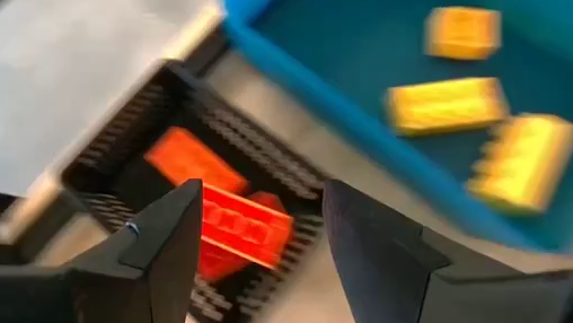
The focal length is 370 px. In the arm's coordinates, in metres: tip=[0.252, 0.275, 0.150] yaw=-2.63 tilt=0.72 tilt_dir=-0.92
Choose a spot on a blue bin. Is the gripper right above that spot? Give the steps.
Blue bin: at (329, 2)
Going straight down, the gripper lands at: (277, 235)
Offset right in the image ≈ 0.052 m
Offset up in the image ≈ 0.198 m
Image right, in the arm's axes = (cos(yaw), sin(yaw)) = (cos(-2.63), sin(-2.63)) = (-0.872, -0.490)
Image up, in the arm's axes = (-sin(yaw), cos(yaw)) = (0.490, -0.872)
Move = offset right · image right + offset up · image up = 0.052 · (-0.872, -0.490) + 0.198 · (0.490, -0.872) = (0.052, -0.198) m
New position = tip + move = (0.252, 0.275) + (0.052, -0.198) = (0.304, 0.077) m
Length of the move = √(0.052² + (-0.198)²) = 0.205 m
Lined up (within 0.02 m)? 0.205 ≥ 0.02, so no
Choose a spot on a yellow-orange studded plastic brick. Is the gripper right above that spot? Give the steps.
Yellow-orange studded plastic brick: at (520, 168)
Going straight down, the gripper lands at: (277, 235)
Offset right in the image ≈ 0.156 m
Offset up in the image ≈ 0.041 m
Image right, in the arm's axes = (cos(yaw), sin(yaw)) = (cos(-2.63), sin(-2.63)) = (-0.872, -0.490)
Image up, in the arm's axes = (-sin(yaw), cos(yaw)) = (0.490, -0.872)
Move = offset right · image right + offset up · image up = 0.156 · (-0.872, -0.490) + 0.041 · (0.490, -0.872) = (-0.116, -0.112) m
New position = tip + move = (0.252, 0.275) + (-0.116, -0.112) = (0.136, 0.163) m
Length of the move = √((-0.116)² + (-0.112)²) = 0.161 m
Lined up (within 0.02 m)? 0.161 ≥ 0.02, so no
